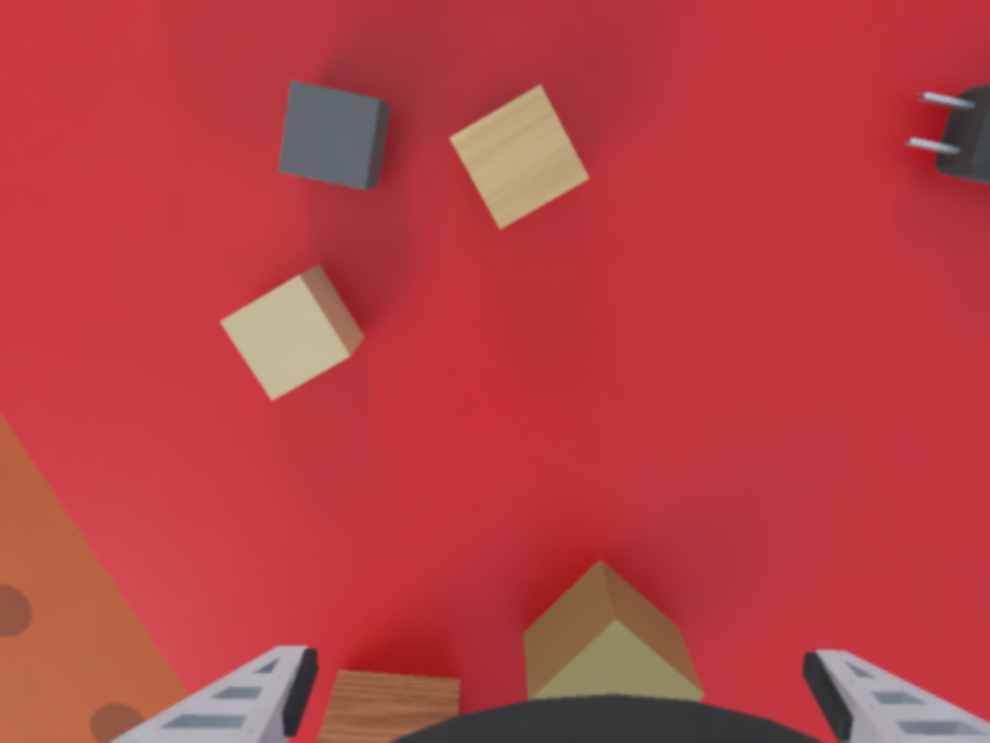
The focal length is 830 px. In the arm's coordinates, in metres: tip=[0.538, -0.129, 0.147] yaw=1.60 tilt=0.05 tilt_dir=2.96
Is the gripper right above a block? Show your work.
Block: at (294, 331)
Spot straight below the gripper: (529, 426)
Gap right in the picture ≈ -0.070 m
Gap up in the picture ≈ 0.037 m
Picture right, in the arm's axes = (cos(yaw), sin(yaw)) = (cos(1.60), sin(1.60)) = (-0.029, 1.000)
Picture up, in the arm's axes = (-sin(yaw), cos(yaw)) = (-1.000, -0.029)
Move = gap right × picture right + gap up × picture up = -0.070 × (-0.029, 1.000) + 0.037 × (-1.000, -0.029) = (-0.035, -0.071) m
Target = tip + move = (0.538, -0.129) + (-0.035, -0.071) = (0.503, -0.200) m
Distance to move = √((-0.035)² + (-0.071)²) = 0.079 m
Lined up (within 0.02 m)? 0.079 ≥ 0.02, so no
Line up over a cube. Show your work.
Cube: at (608, 645)
Spot straight below the gripper: (529, 426)
Gap right in the picture ≈ 0.022 m
Gap up in the picture ≈ -0.058 m
Picture right, in the arm's axes = (cos(yaw), sin(yaw)) = (cos(1.60), sin(1.60)) = (-0.029, 1.000)
Picture up, in the arm's axes = (-sin(yaw), cos(yaw)) = (-1.000, -0.029)
Move = gap right × picture right + gap up × picture up = 0.022 × (-0.029, 1.000) + (-0.058) × (-1.000, -0.029) = (0.057, 0.024) m
Target = tip + move = (0.538, -0.129) + (0.057, 0.024) = (0.595, -0.105) m
Distance to move = √(0.057² + 0.024²) = 0.062 m
Lined up already (within 0.02 m)? 0.062 ≥ 0.02, so no
